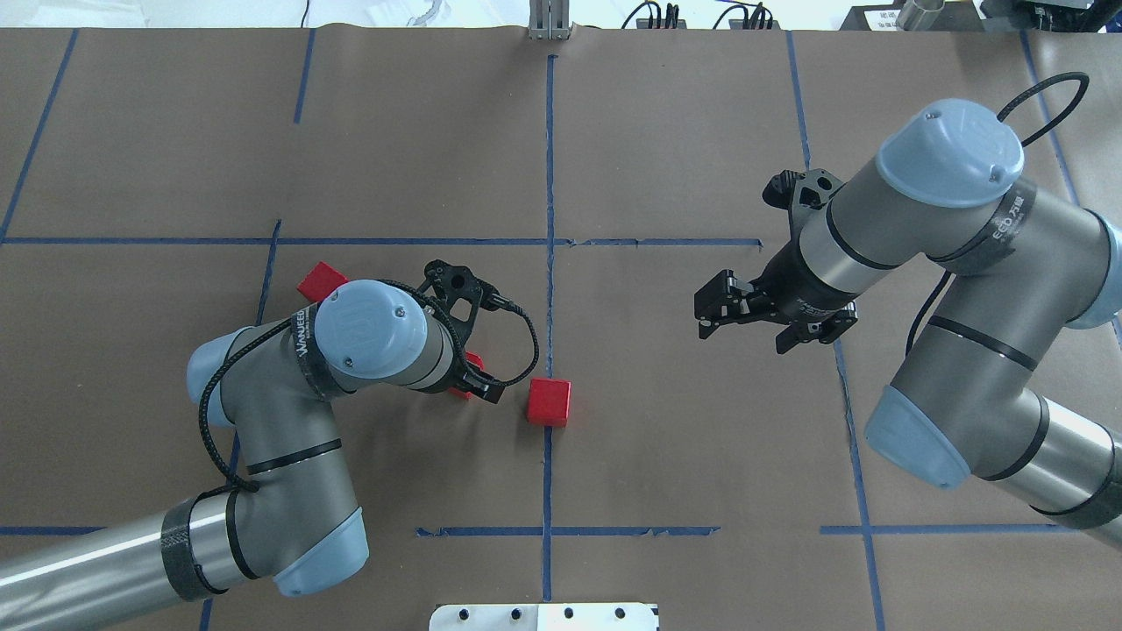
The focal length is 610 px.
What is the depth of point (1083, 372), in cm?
83.3
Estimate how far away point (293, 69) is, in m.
1.000
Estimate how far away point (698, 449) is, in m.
0.792
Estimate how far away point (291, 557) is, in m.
0.479
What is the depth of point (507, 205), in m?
0.922
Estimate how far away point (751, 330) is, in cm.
85.3
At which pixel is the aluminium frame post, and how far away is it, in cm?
(547, 19), 99.3 cm
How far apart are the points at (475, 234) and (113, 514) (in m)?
0.581
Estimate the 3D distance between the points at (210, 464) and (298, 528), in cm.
39.0
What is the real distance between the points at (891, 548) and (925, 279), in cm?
38.0
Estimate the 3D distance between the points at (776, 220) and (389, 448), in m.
0.638
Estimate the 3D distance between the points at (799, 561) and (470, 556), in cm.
40.1
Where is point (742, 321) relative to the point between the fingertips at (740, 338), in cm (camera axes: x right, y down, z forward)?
-1.8, -2.0, -6.9
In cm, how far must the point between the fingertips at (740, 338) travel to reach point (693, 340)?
17.5
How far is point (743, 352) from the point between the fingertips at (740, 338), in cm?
17.6
